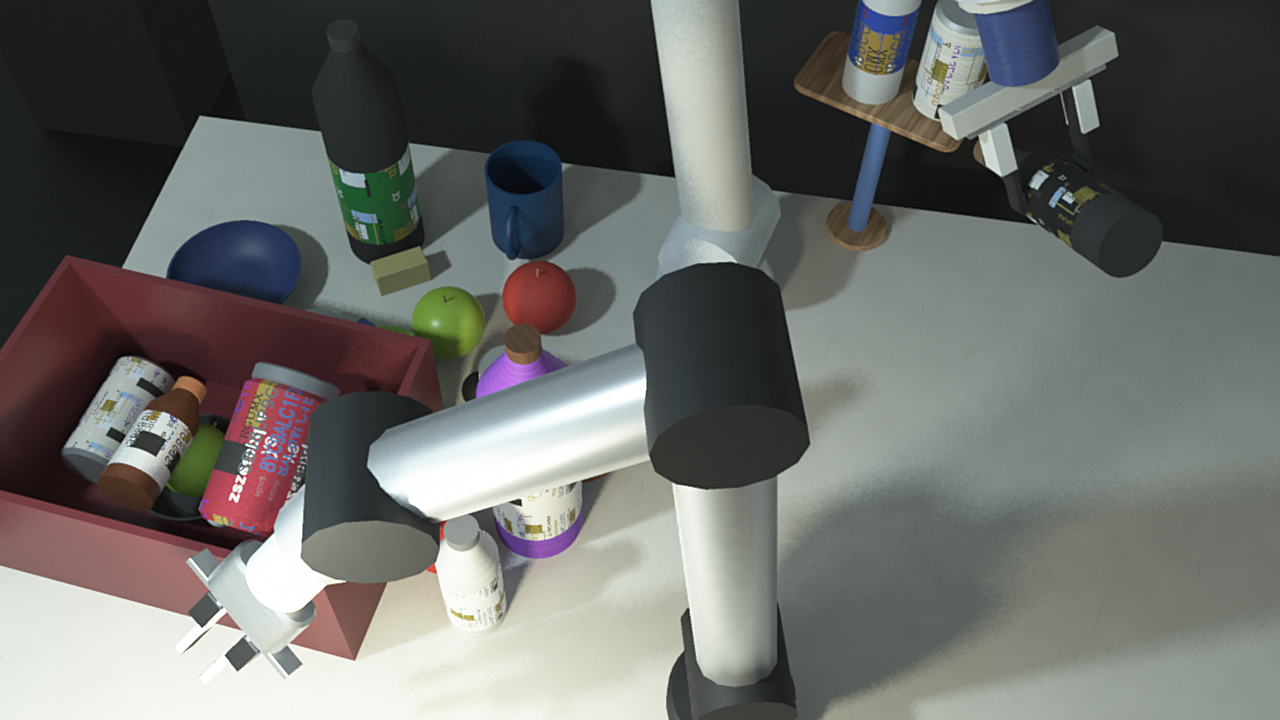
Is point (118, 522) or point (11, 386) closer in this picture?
point (118, 522)

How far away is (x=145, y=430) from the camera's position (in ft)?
3.784

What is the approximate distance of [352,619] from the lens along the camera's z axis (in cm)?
113.8

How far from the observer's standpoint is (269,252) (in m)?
1.441

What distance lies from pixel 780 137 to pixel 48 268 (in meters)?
1.731

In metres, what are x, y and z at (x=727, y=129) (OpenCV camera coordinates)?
(0.084, -0.220, 1.192)

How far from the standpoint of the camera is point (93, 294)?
4.138ft

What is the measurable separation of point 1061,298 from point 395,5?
2.879 feet

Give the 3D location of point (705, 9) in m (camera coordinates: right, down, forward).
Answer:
(0.057, -0.304, 1.082)

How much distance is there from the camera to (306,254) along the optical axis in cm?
145.7

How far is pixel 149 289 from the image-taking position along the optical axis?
1225mm

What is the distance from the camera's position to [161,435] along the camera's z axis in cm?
115.5

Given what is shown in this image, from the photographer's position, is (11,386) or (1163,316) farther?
(1163,316)

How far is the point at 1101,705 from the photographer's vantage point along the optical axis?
1.167m

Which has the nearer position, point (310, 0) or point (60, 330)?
point (60, 330)

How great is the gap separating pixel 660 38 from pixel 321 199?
561 mm

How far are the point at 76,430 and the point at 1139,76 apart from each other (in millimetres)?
1231
